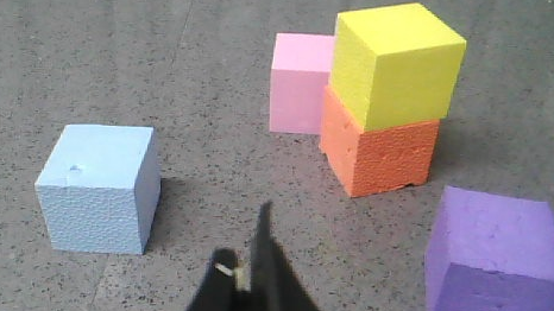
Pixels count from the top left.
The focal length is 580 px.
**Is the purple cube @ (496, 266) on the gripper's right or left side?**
Right.

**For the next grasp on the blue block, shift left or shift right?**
Left.

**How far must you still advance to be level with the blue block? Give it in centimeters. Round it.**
22 cm.

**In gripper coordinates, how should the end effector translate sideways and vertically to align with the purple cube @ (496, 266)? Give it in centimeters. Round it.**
13 cm to the right; 10 cm down.

